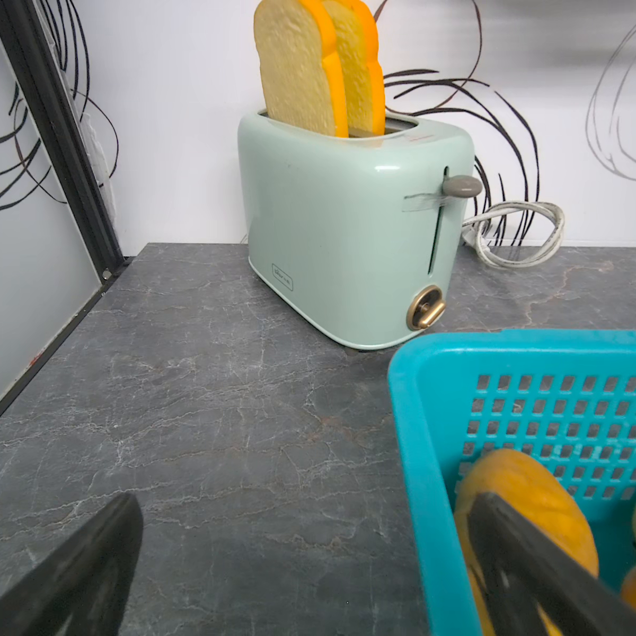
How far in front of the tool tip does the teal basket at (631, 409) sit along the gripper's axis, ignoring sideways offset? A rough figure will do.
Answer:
About 8cm.
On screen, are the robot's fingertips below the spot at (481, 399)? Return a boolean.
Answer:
True.
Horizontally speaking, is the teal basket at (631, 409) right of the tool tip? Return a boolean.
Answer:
True
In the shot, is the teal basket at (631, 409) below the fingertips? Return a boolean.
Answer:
False.
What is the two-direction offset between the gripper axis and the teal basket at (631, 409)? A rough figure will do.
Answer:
Right by 17cm, down by 3cm.
